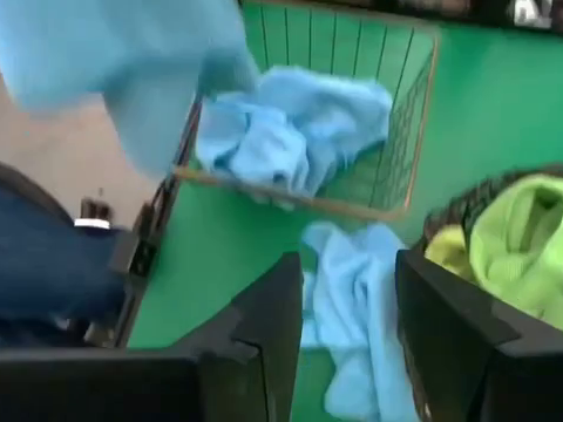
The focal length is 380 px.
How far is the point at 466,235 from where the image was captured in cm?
35.1

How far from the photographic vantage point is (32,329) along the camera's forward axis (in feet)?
2.093

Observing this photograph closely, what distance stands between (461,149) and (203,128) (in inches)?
12.78

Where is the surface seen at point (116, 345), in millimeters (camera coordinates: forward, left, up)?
(454, 191, -156)

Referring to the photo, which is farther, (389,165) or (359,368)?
(389,165)

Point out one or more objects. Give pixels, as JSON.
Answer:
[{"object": "copper wire basket", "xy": [323, 198]}]

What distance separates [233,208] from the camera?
0.494 metres

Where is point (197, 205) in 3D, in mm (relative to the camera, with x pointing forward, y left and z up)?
(500, 107, 7)

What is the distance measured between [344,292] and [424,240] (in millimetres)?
95

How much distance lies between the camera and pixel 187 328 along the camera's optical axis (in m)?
0.451

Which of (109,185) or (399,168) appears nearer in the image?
(399,168)

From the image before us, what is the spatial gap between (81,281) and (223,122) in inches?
14.95

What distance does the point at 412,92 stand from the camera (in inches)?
20.15

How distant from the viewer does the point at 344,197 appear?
47.8 centimetres

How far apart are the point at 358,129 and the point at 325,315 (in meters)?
0.214

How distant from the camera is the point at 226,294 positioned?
1.503ft

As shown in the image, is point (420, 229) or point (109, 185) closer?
point (420, 229)

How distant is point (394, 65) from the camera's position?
1.750 feet
